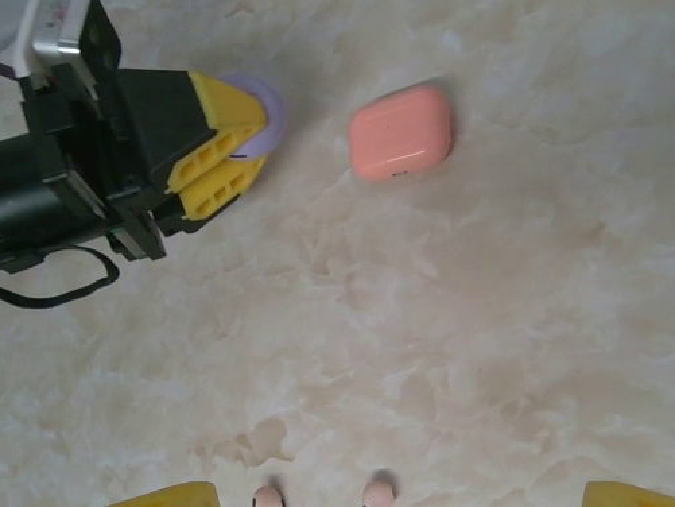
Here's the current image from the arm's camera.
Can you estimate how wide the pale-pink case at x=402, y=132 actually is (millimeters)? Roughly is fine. about 58 millimeters
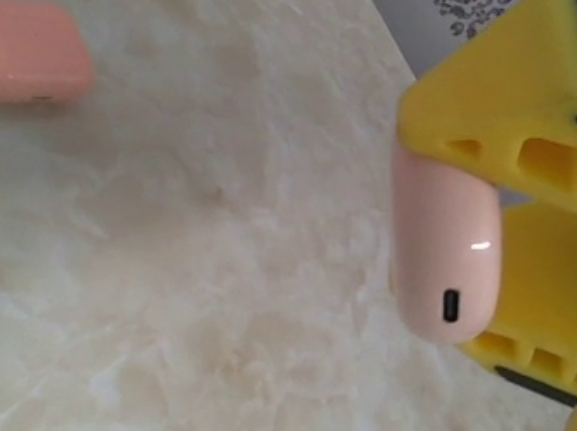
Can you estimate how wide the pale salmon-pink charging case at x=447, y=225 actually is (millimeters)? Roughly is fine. about 19 millimeters
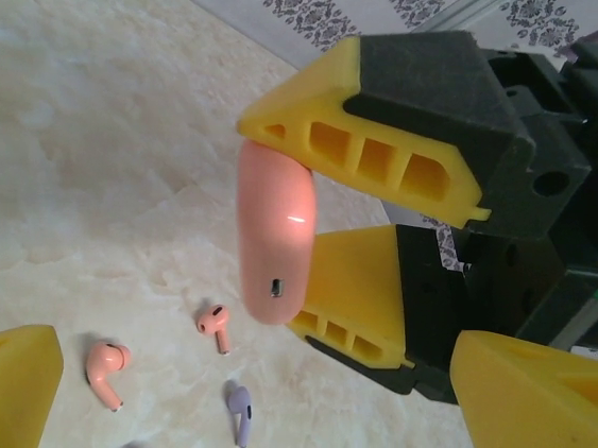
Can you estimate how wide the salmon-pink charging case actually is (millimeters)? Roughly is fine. about 20 millimeters
